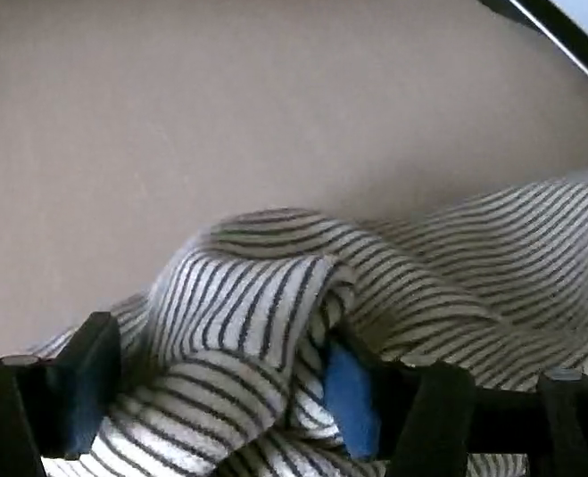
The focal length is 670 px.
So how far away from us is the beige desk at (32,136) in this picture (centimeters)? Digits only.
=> 26.8
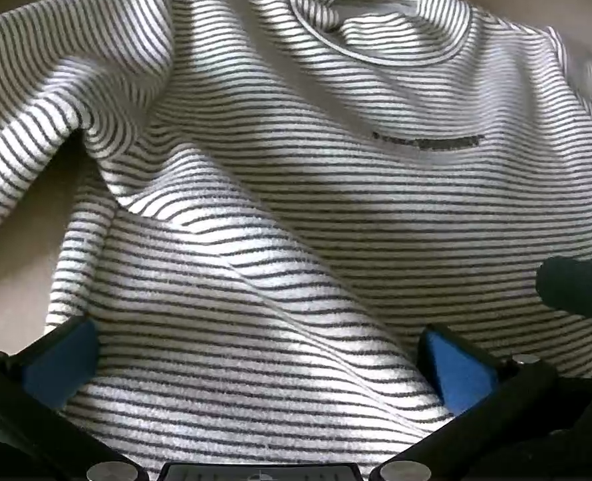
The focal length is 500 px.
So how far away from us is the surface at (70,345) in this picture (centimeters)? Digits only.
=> 11.6
